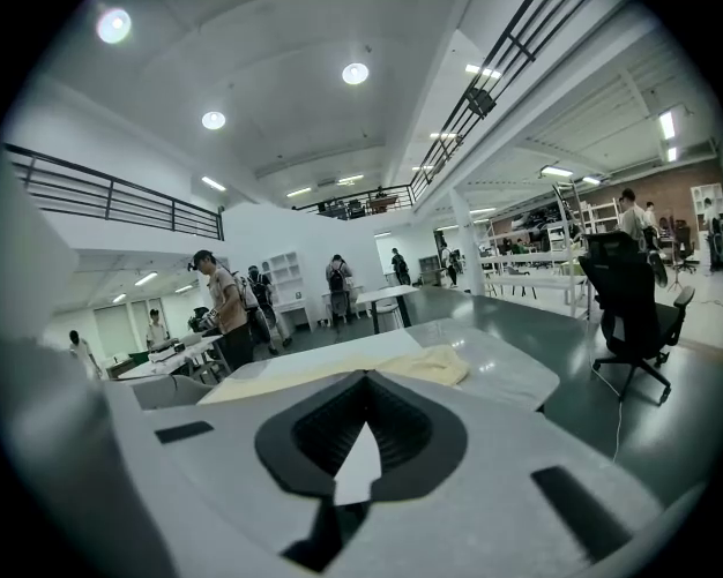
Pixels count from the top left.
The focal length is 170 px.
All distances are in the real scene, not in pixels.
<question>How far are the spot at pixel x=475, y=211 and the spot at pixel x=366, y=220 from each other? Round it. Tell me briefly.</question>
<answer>approx 3.9 meters</answer>
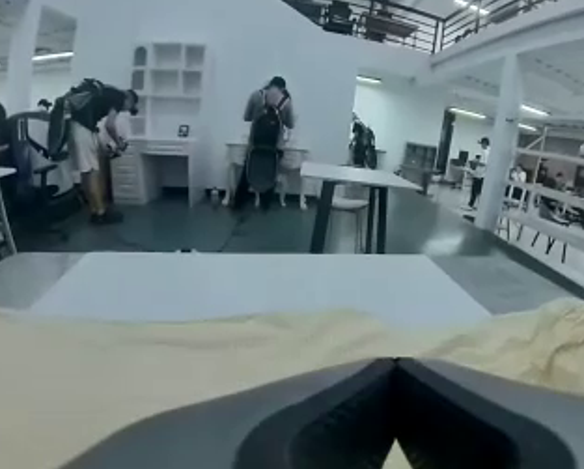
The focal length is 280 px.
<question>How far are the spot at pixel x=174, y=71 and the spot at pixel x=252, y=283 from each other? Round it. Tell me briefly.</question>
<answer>approx 3.9 meters</answer>
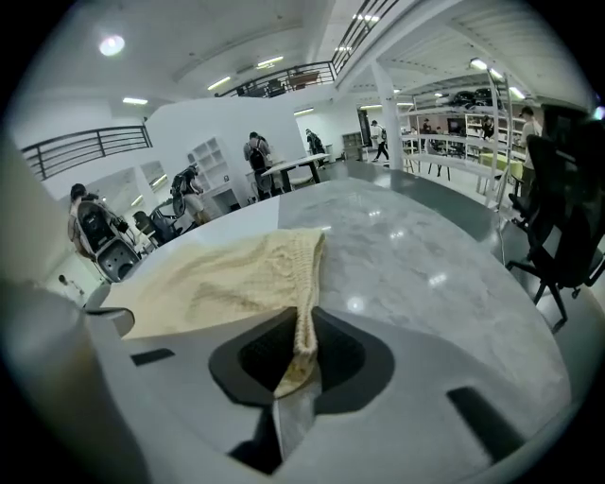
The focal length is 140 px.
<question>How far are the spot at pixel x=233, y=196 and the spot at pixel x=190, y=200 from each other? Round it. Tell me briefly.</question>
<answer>approx 1.4 meters</answer>
